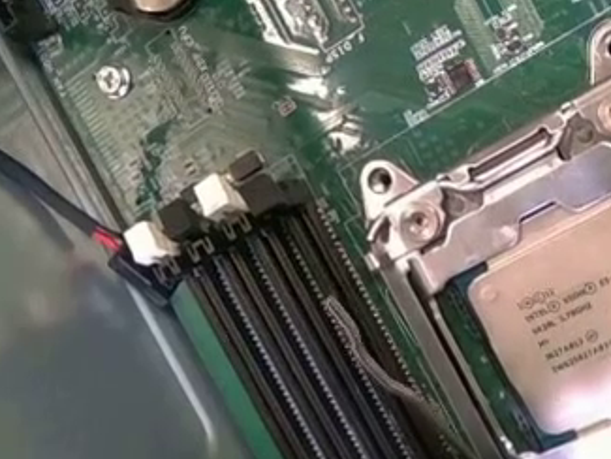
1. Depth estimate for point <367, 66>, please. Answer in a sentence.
Seen from the camera, point <367, 66> lies at a depth of 16.8 cm.
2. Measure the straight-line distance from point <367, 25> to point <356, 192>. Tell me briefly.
From point <367, 25> to point <356, 192> it is 3.6 cm.
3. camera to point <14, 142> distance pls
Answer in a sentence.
The distance between the camera and point <14, 142> comes out to 18.2 cm.
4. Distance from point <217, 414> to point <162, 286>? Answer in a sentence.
Measured in 3D, the distance from point <162, 286> to point <217, 414> is 3.4 cm.
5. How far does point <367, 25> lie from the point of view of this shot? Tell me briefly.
In camera coordinates, point <367, 25> has a depth of 16.7 cm.
